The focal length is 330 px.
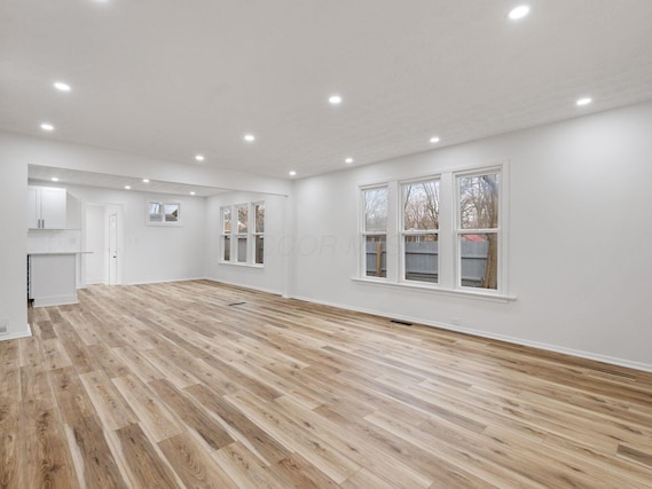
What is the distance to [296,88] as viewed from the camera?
299 centimetres

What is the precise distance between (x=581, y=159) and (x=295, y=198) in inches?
197

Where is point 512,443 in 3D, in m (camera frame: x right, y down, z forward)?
(1.17, 1.25, 2.06)

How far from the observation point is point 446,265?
4.69 m

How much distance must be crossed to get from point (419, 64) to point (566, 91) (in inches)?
59.7

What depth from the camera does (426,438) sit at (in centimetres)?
211

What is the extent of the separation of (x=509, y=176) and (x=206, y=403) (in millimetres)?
4102

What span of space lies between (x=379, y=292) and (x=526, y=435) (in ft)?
11.5

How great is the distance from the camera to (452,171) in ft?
15.2

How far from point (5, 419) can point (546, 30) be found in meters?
4.49

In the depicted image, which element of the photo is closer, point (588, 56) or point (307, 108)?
point (588, 56)

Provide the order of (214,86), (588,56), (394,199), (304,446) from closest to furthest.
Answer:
(304,446)
(588,56)
(214,86)
(394,199)

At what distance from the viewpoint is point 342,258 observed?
6.20 m

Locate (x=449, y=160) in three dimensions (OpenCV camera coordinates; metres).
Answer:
(1.76, -1.19, 4.68)

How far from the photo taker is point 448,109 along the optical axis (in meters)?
3.42

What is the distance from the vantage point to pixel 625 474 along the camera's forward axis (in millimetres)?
1783

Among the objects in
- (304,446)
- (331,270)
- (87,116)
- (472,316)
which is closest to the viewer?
(304,446)

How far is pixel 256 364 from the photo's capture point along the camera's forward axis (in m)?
3.35

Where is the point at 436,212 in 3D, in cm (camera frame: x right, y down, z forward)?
(165, -48, 495)

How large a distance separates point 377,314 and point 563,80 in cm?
395

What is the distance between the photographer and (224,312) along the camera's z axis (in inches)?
227

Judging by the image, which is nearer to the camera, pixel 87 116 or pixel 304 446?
pixel 304 446

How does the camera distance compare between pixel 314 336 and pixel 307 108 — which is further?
pixel 314 336
